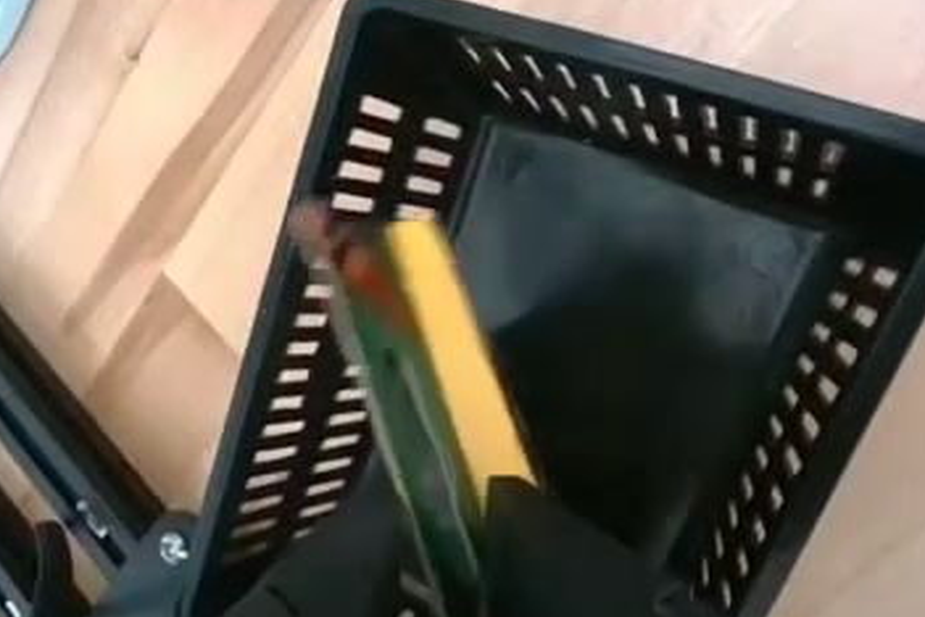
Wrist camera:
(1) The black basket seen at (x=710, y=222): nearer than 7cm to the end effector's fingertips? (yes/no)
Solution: no
